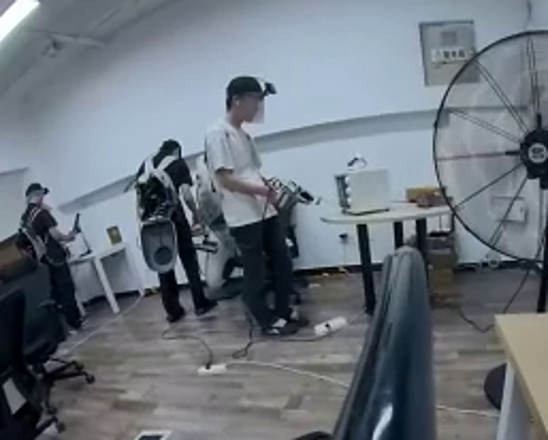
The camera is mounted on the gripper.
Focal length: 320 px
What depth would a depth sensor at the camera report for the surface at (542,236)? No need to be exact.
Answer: Roughly 96cm.
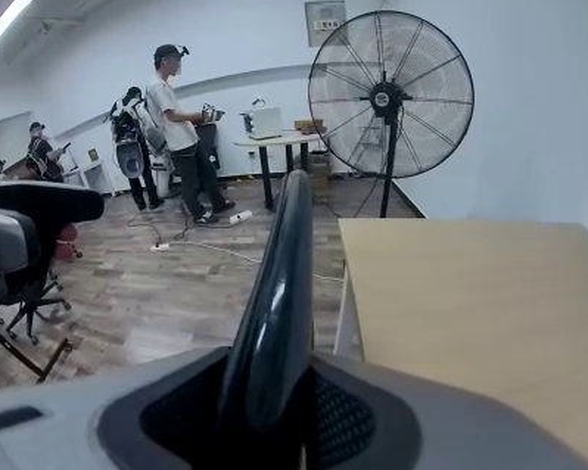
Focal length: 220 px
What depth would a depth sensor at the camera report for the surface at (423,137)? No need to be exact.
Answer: Roughly 97cm.
